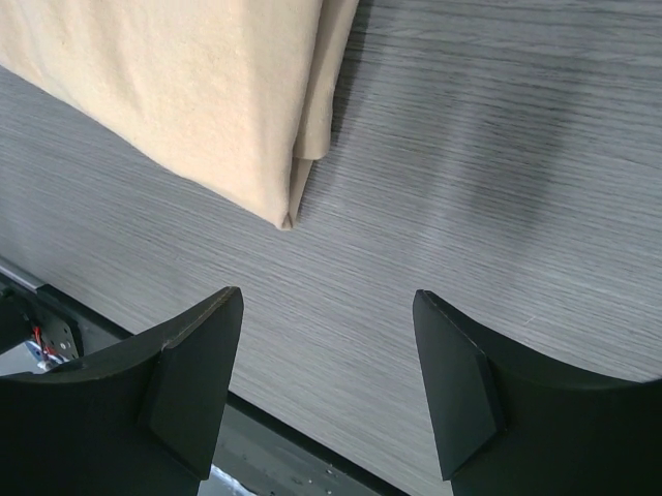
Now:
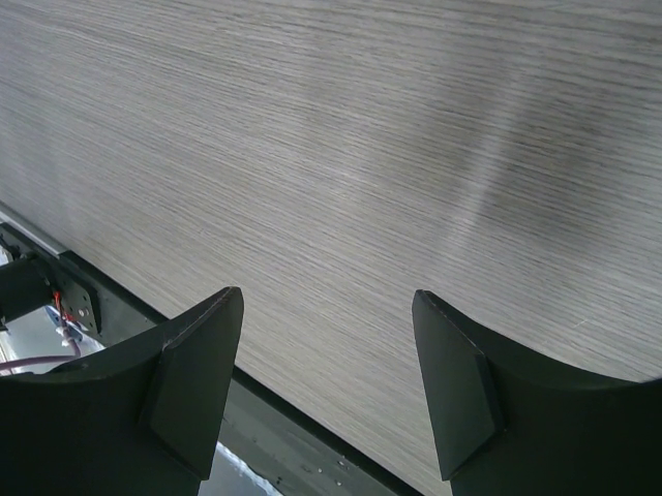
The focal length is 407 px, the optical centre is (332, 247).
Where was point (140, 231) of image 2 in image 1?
[116, 261]
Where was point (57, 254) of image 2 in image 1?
[34, 289]
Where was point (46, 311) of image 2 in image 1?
[26, 347]
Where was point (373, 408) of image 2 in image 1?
[354, 415]
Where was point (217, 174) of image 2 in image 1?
[187, 202]
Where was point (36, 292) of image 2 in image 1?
[16, 329]
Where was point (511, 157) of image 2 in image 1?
[453, 174]
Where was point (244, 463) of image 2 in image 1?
[237, 481]
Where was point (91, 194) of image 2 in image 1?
[65, 228]
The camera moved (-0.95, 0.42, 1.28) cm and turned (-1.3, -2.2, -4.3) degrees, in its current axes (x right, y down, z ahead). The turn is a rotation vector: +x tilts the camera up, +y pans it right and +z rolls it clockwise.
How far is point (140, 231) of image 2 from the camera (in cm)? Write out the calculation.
Match in image 1: (116, 261)
Lens distortion: small
With the camera's turn undone = (116, 261) rotated by (1.3, 2.2, 4.3) degrees = (136, 236)
Shift in y = 236 - 231 = 5 px, too small to triangulate
Estimated depth ≈ 33.9 cm
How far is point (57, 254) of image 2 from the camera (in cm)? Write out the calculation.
Match in image 1: (34, 289)
Lens distortion: small
With the camera's turn undone = (34, 289) rotated by (1.3, 2.2, 4.3) degrees = (56, 257)
Shift in y = 257 - 254 = 3 px, too small to triangulate
Estimated depth ≈ 44.3 cm
